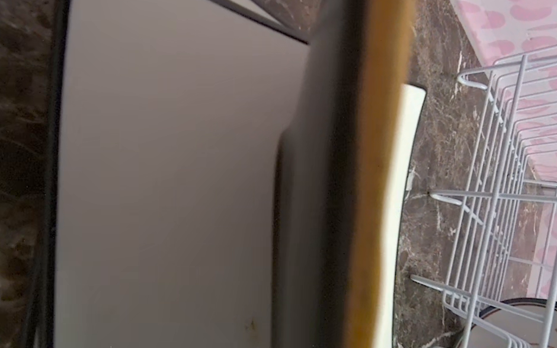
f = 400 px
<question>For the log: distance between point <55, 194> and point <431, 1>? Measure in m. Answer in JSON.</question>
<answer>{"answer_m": 0.320}</answer>
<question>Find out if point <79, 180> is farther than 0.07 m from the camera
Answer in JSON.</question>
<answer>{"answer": true}</answer>
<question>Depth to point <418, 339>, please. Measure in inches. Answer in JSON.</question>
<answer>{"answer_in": 15.2}</answer>
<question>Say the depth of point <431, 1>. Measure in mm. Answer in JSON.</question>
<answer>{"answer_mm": 332}</answer>
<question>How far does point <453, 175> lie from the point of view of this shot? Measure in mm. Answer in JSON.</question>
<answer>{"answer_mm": 410}</answer>
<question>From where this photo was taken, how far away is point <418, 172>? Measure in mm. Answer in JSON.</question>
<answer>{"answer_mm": 347}</answer>
